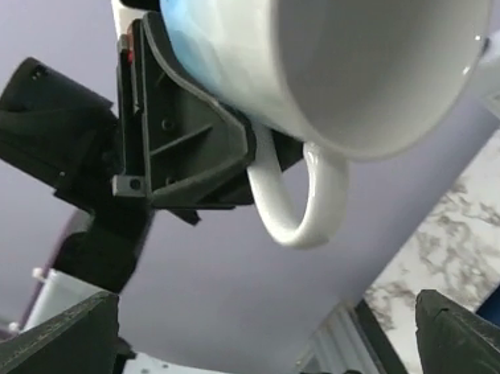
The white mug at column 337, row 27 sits 11.5 centimeters from the gripper's fingertips.
